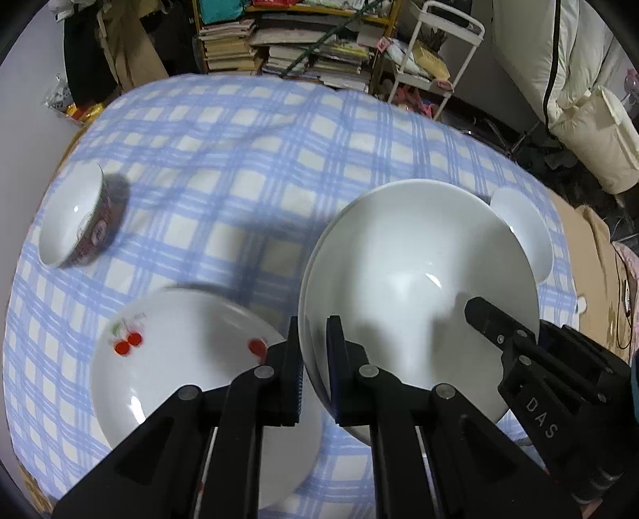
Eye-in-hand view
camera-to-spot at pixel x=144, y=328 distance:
151 millimeters
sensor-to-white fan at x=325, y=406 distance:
White fan not found
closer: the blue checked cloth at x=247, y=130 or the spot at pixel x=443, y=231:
The spot at pixel x=443, y=231
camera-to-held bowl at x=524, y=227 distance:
227 millimeters
